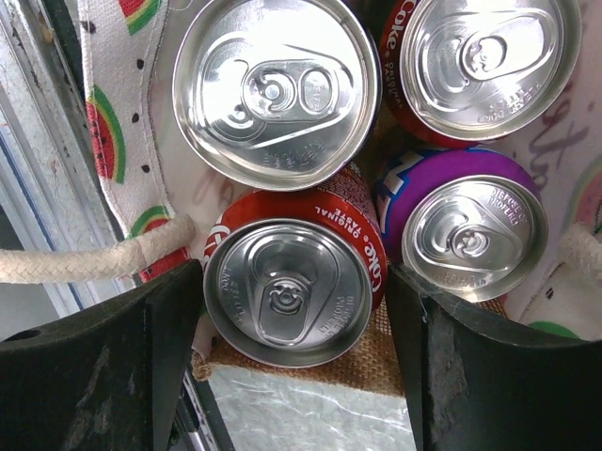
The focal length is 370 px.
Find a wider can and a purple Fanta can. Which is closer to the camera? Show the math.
Wider can: pixel (277, 77), depth: about 9.6 cm
Purple Fanta can: pixel (463, 215), depth: about 13.5 cm
Comparison: 9.6 < 13.5
Closer to the camera: wider can
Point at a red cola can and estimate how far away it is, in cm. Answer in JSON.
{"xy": [340, 206], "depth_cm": 12.0}
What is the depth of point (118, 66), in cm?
11.5
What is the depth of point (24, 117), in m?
0.268
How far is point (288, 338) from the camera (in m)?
0.121
